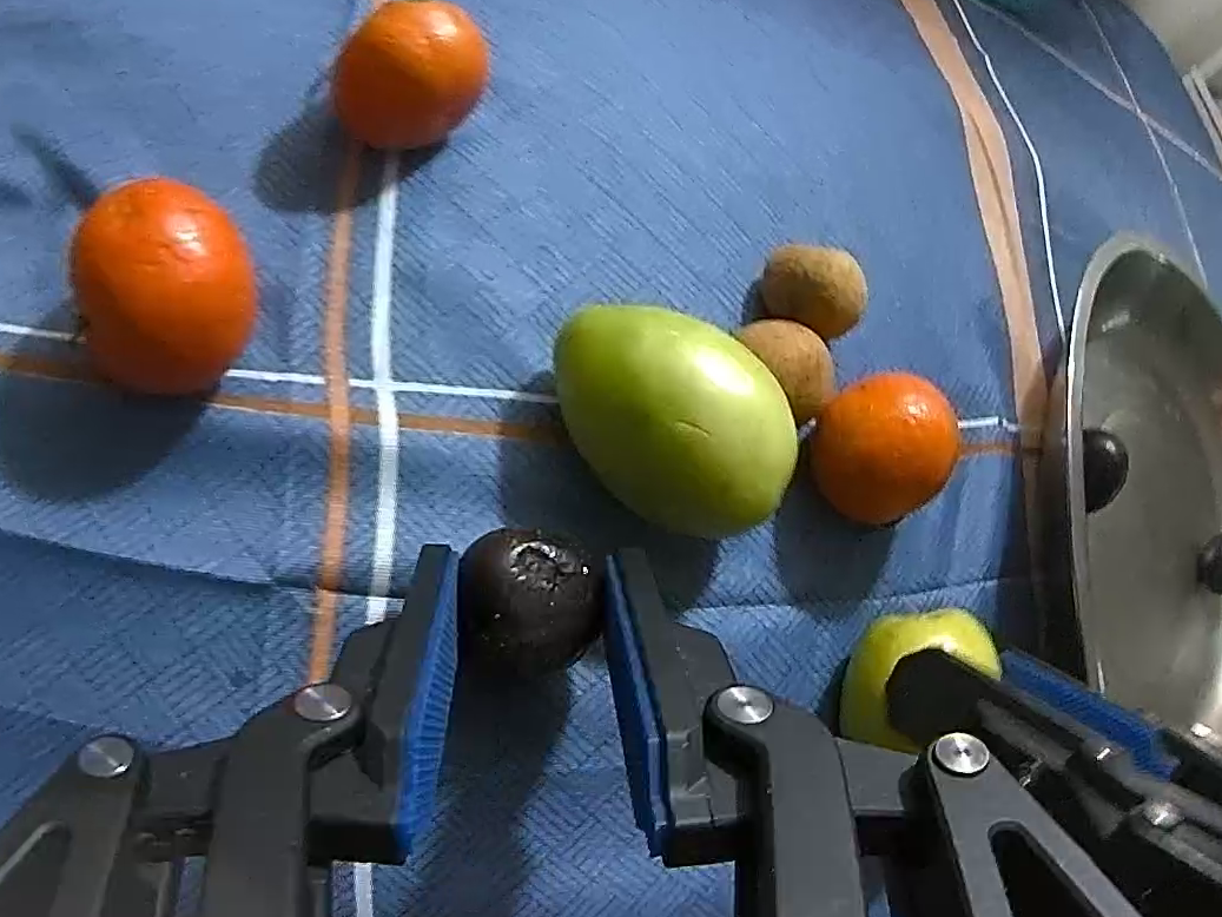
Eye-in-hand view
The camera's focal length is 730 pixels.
Question: Suppose the picture is spun 180°: on which side of the dark small fruit at pixel (x=526, y=586) does the orange at pixel (x=159, y=262) land, left or right?
Answer: right

Question: In OpenGL-style texture coordinates with v = 0 at the bottom of the image, which has the greater v, the green fruit at pixel (x=676, y=416) or the orange at pixel (x=159, y=262)?
Answer: the orange

Question: If the orange at pixel (x=159, y=262) were packed so it is in the same image column as the dark small fruit at pixel (x=526, y=586), would that mean pushing it left?
Answer: no

